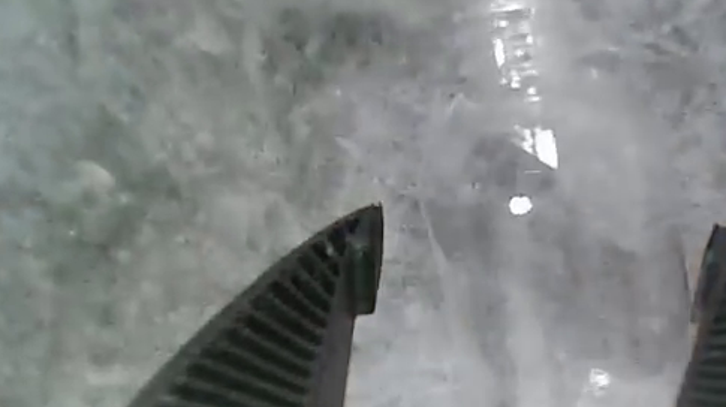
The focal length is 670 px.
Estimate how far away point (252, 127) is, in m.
0.13
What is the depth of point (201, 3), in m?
0.12
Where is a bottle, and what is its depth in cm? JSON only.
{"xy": [560, 253], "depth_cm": 14.4}
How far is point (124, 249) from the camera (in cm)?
13.4
